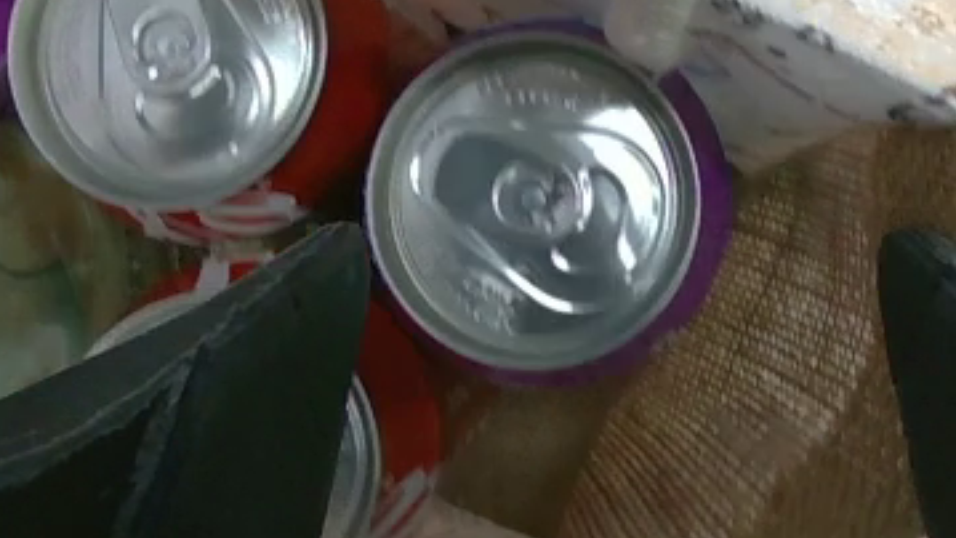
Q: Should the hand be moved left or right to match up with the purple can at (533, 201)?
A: Left.
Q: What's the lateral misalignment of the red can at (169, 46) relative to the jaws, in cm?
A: My estimate is 7.5 centimetres left.
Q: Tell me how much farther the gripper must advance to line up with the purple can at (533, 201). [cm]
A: Still 1.6 centimetres.
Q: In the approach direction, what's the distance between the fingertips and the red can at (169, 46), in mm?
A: I'd say 37 millimetres.
